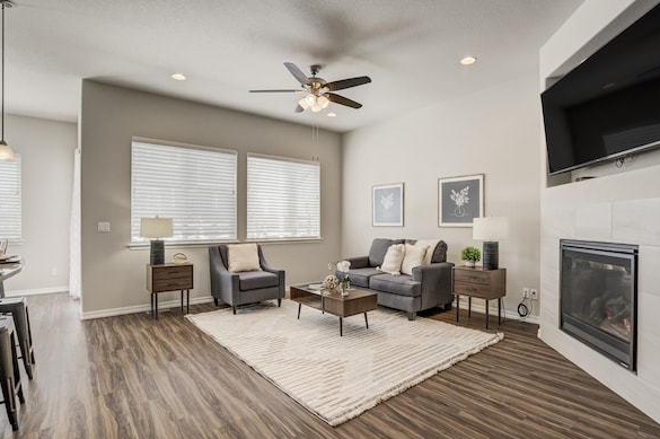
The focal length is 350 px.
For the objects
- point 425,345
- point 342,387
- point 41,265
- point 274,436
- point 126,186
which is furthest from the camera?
point 41,265

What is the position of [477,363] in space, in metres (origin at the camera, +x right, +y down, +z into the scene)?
(1.31, 1.28, 3.05)

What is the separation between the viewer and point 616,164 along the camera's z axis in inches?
112

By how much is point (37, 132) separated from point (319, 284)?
18.7 feet

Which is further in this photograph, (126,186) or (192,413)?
(126,186)

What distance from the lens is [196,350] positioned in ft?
11.4

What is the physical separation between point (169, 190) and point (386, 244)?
344 cm

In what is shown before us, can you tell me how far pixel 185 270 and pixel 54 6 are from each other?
3076 mm

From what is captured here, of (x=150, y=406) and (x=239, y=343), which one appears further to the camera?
(x=239, y=343)

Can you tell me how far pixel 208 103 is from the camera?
18.1 ft

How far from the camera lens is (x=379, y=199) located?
6430 mm

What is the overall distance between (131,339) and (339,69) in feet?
12.6

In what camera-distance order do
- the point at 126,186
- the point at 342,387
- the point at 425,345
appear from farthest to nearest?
the point at 126,186 > the point at 425,345 > the point at 342,387

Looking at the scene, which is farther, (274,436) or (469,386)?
(469,386)

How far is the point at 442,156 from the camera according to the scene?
5.37 metres

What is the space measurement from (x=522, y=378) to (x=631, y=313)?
3.00 feet

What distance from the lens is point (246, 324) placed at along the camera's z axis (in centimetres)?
427

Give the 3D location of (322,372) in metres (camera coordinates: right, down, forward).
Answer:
(-0.06, 1.26, 2.86)

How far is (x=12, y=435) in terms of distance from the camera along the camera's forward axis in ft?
6.85

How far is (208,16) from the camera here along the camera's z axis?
3.13 meters

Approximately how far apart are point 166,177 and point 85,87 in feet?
4.82

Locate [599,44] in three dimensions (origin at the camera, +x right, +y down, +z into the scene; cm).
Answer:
(227, -147, 290)

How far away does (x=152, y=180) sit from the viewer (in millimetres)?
5160
